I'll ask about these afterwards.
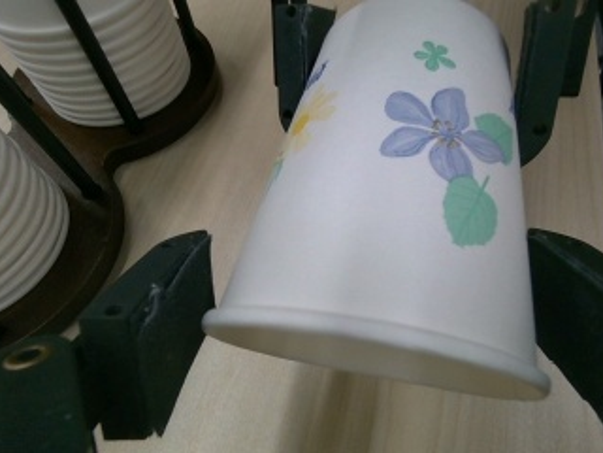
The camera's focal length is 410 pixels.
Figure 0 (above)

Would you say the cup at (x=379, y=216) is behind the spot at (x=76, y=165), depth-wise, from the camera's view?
No
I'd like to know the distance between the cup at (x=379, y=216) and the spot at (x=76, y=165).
15.3 centimetres
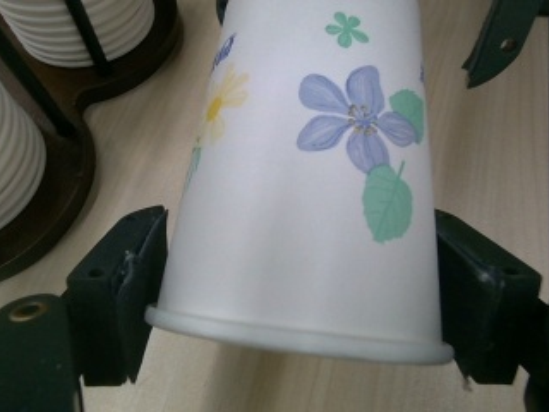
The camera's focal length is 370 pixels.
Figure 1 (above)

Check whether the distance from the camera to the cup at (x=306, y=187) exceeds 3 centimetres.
Yes
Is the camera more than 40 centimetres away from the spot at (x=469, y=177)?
No
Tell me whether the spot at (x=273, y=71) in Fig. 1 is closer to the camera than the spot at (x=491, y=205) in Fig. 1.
Yes
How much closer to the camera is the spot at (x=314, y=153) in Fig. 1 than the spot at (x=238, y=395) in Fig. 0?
8.9 centimetres
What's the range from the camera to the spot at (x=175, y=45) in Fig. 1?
20.9 centimetres
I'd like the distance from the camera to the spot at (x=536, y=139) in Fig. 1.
19.8 centimetres
